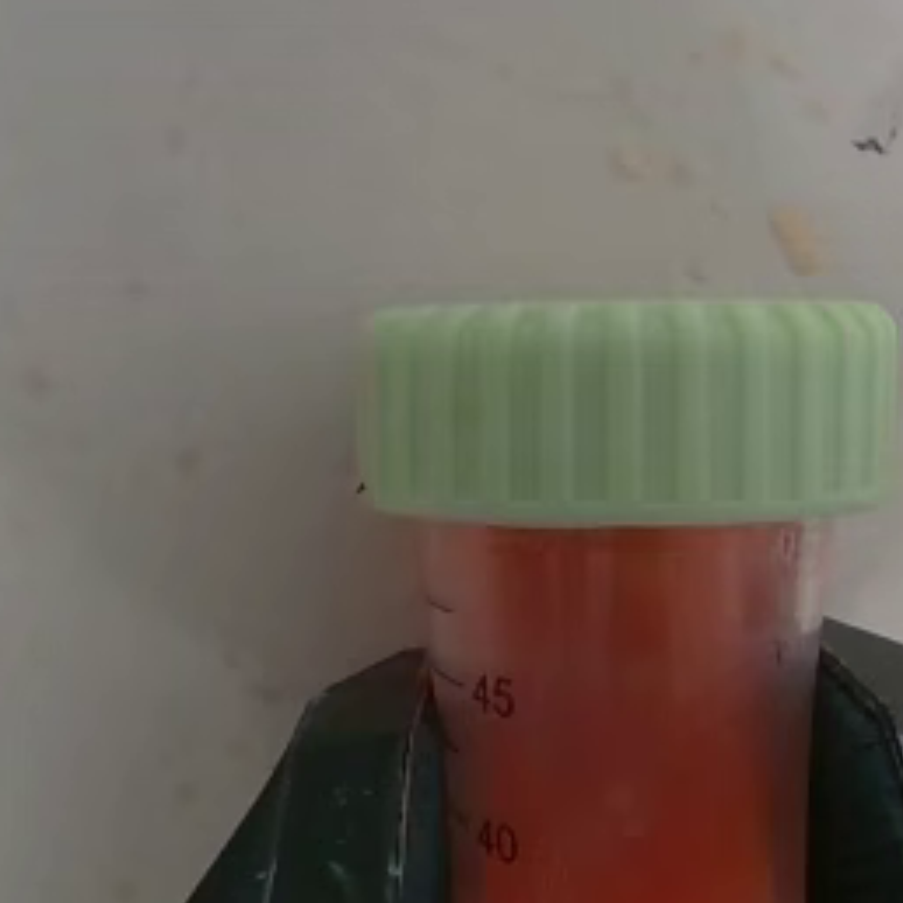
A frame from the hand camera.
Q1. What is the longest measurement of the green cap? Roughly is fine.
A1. It comes to about 3 cm.

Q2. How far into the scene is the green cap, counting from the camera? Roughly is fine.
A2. 8 cm, roughly.

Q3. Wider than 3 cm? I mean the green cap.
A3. No

